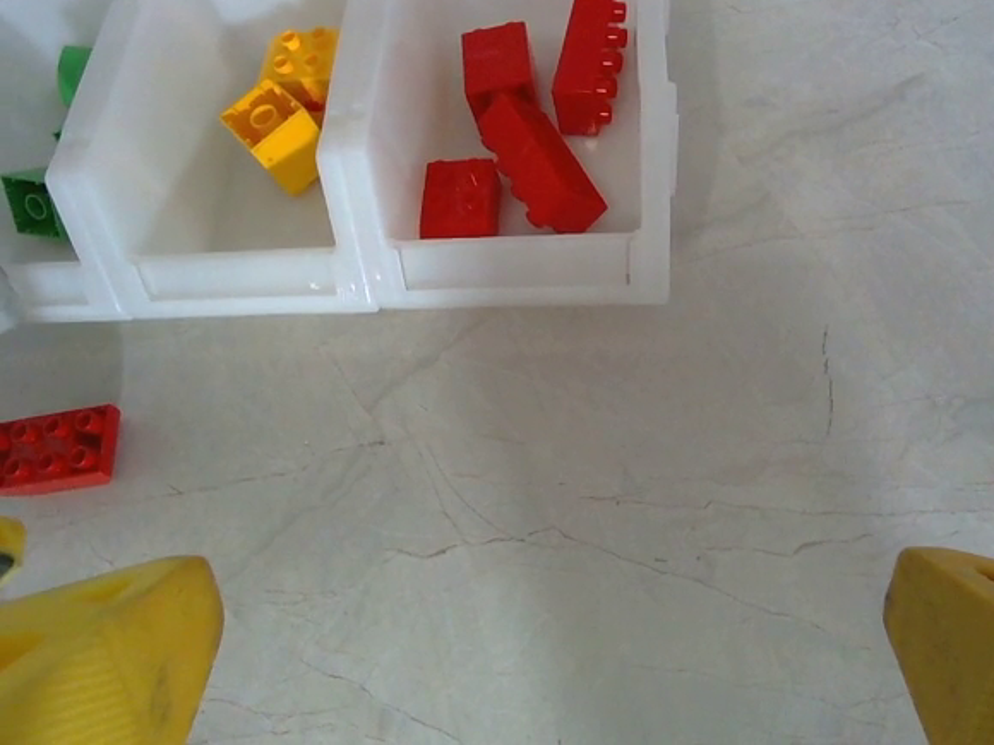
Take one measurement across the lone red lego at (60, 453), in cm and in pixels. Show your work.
True span ≈ 3.4 cm
Edge pixels: (54, 414), (66, 488)
Span in pixels = √((66 − 54)² + (488 − 414)²) = 75 px
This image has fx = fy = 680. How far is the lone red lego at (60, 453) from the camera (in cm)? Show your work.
Distance from the camera = focal length × true span / span in pixels = 680 × 3.4 / 75 = 30.8 cm
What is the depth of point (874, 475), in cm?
25.0
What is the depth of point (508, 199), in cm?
32.2
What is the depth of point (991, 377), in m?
0.255
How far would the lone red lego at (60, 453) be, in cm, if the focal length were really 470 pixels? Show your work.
Distance from the camera = focal length × true span / span in pixels = 470 × 3.4 / 75 = 21.3 cm
